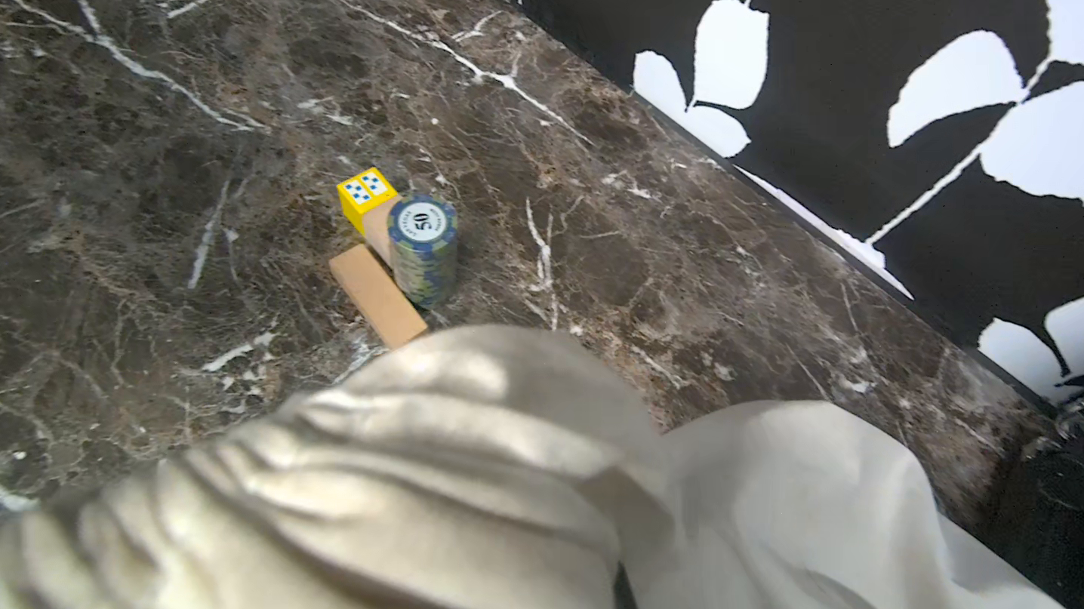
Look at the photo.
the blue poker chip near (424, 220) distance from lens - 296mm
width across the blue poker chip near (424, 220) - 36mm
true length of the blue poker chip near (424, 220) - 67mm
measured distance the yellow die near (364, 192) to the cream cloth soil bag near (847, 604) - 344mm
